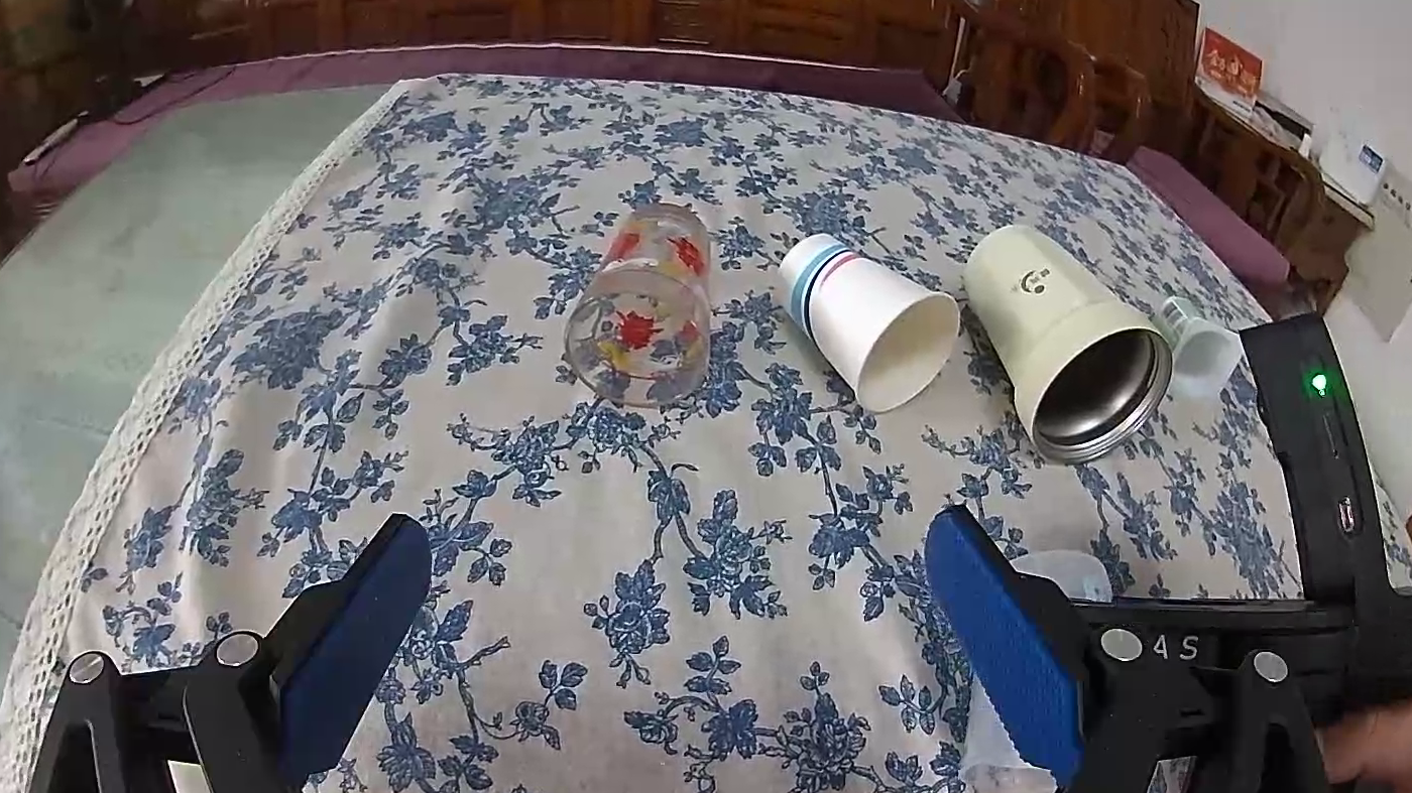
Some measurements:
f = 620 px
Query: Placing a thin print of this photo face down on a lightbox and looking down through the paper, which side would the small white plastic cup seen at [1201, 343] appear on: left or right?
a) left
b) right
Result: a
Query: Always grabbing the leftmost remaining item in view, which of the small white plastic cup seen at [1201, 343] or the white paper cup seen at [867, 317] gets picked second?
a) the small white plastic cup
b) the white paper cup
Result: a
